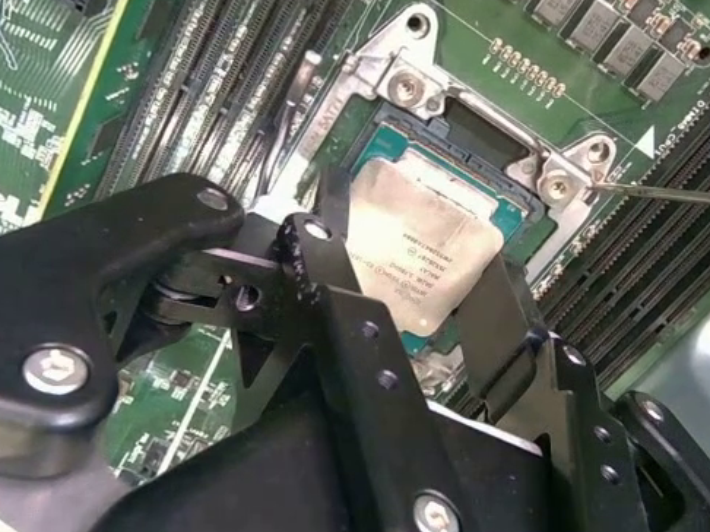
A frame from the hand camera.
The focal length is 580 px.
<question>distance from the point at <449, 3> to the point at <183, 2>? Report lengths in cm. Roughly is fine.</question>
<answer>6 cm</answer>
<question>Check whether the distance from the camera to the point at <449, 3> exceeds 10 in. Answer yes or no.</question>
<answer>no</answer>
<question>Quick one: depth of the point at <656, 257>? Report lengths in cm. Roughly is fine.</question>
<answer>16 cm</answer>
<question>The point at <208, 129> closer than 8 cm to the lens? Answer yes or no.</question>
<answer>no</answer>
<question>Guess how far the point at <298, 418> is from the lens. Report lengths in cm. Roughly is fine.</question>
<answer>8 cm</answer>
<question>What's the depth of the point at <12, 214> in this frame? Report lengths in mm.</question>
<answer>162 mm</answer>
